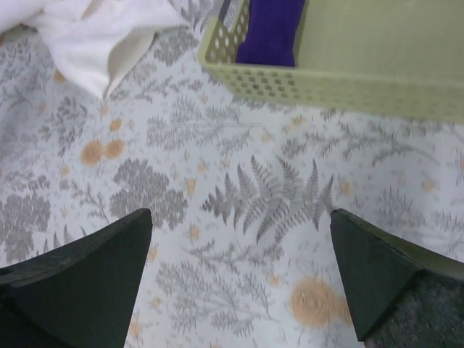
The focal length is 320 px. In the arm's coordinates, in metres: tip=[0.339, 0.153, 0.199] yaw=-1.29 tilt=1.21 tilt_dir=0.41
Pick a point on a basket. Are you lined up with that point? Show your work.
Basket: at (391, 63)
Spot straight below the gripper: (305, 247)
Offset right in the image: about 0.109 m
Offset up in the image: about 0.197 m
Image right, in the arm's axes = (cos(yaw), sin(yaw)) = (cos(-1.29), sin(-1.29)) = (0.277, -0.961)
Image up, in the arm's axes = (-sin(yaw), cos(yaw)) = (0.961, 0.277)
Move = offset right * image right + offset up * image up = 0.109 * (0.277, -0.961) + 0.197 * (0.961, 0.277) = (0.220, -0.050) m
Target = tip + move = (0.339, 0.153) + (0.220, -0.050) = (0.559, 0.103) m
Length of the move = sqrt(0.220^2 + (-0.050)^2) = 0.226 m
Lined up (within 0.02 m)? 0.226 >= 0.02, so no
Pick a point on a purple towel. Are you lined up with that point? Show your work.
Purple towel: at (265, 48)
Spot straight below the gripper: (305, 247)
Offset right in the image: about -0.019 m
Offset up in the image: about 0.203 m
Image right, in the arm's axes = (cos(yaw), sin(yaw)) = (cos(-1.29), sin(-1.29)) = (0.277, -0.961)
Image up, in the arm's axes = (-sin(yaw), cos(yaw)) = (0.961, 0.277)
Move = offset right * image right + offset up * image up = -0.019 * (0.277, -0.961) + 0.203 * (0.961, 0.277) = (0.190, 0.074) m
Target = tip + move = (0.339, 0.153) + (0.190, 0.074) = (0.529, 0.227) m
Length of the move = sqrt(0.190^2 + 0.074^2) = 0.204 m
Lined up (within 0.02 m)? 0.204 >= 0.02, so no
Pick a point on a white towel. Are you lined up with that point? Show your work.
White towel: at (101, 39)
Spot straight below the gripper: (305, 247)
Offset right in the image: about -0.248 m
Offset up in the image: about 0.278 m
Image right, in the arm's axes = (cos(yaw), sin(yaw)) = (cos(-1.29), sin(-1.29)) = (0.277, -0.961)
Image up, in the arm's axes = (-sin(yaw), cos(yaw)) = (0.961, 0.277)
Move = offset right * image right + offset up * image up = -0.248 * (0.277, -0.961) + 0.278 * (0.961, 0.277) = (0.198, 0.315) m
Target = tip + move = (0.339, 0.153) + (0.198, 0.315) = (0.537, 0.468) m
Length of the move = sqrt(0.198^2 + 0.315^2) = 0.372 m
Lined up (within 0.02 m)? 0.372 >= 0.02, so no
